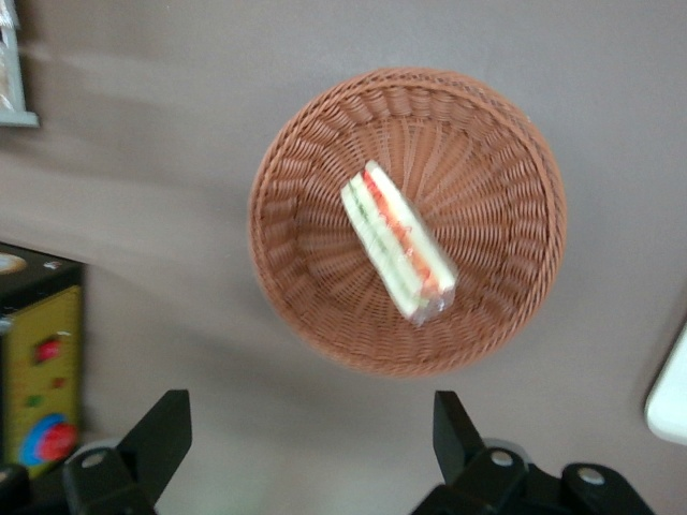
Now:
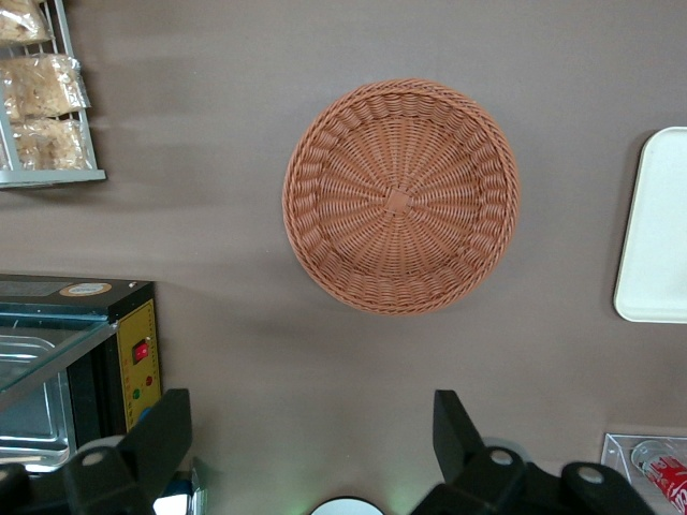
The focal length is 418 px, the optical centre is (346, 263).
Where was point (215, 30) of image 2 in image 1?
out of view
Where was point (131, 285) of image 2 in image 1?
[50, 266]
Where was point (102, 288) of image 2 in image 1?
[9, 263]
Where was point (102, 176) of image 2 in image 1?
[34, 122]
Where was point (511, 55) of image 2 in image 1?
[593, 64]
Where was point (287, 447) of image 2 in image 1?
[216, 483]
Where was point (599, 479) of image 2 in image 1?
on the gripper
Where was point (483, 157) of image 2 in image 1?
[524, 195]
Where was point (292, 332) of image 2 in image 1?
[243, 356]
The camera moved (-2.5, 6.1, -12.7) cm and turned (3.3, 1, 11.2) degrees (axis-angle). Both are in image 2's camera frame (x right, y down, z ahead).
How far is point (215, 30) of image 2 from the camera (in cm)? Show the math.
In image 1: out of view, so can't triangulate
Depth by eye ~ 52.7 cm
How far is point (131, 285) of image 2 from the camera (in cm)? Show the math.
In image 1: (50, 266)
Lens distortion: small
With the camera's turn undone = (50, 266) rotated by (-3.3, -1, -11.2) degrees = (46, 349)
Parallax in x = 46 - 131 = -85 px
Pixels from centre = 46 - 346 = -300 px
Depth = (focal length * move right - pixels from centre * move ahead) / parallax = (418 * (-2.5) - (-300) * (-12.7)) / (-85) = (-1045 - 3810) / (-85) = -4855 / (-85) = 57.1 cm
